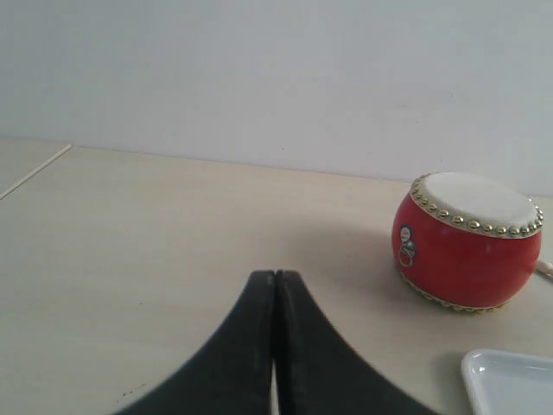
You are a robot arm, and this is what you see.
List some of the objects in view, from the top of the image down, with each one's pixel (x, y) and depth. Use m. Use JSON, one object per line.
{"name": "red drum", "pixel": [468, 242], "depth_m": 0.390}
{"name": "wooden drumstick", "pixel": [542, 266], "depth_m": 0.516}
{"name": "white plastic tray", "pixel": [497, 382], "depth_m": 0.356}

